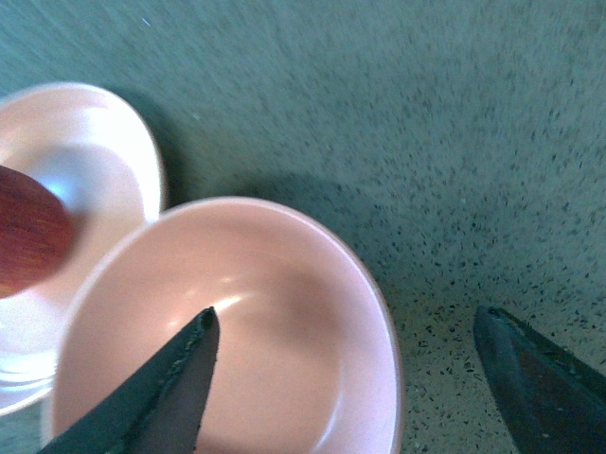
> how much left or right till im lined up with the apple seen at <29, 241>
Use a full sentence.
The off-center distance of the apple seen at <29, 241> from the gripper centerline is 15.8cm to the left.
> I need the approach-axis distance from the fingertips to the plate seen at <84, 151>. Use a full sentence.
The axial distance from the jaws to the plate seen at <84, 151> is 17.3cm.
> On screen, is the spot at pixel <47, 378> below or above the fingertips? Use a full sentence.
In the picture, the spot at pixel <47, 378> is below the fingertips.
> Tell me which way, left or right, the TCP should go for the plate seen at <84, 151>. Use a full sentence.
Relative to my fingers, the plate seen at <84, 151> is on my left.
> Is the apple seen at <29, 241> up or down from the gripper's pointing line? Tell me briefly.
It's down.
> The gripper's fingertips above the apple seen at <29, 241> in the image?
No.
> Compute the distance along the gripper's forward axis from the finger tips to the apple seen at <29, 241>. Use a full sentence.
The forward offset of the apple seen at <29, 241> from the gripper's fingertips along the tool axis is 9.8cm.
